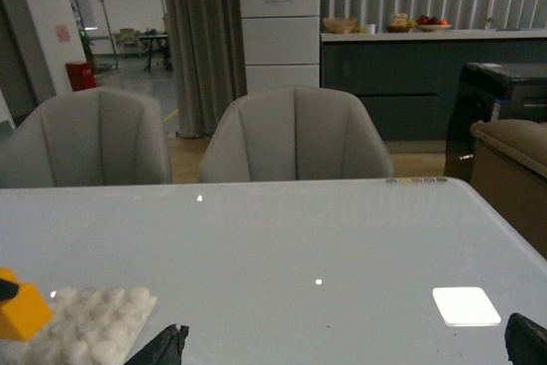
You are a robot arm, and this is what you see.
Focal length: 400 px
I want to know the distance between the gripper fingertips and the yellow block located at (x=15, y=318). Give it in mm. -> 304 mm
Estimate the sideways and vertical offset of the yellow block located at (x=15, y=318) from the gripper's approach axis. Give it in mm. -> 225 mm left / 134 mm down
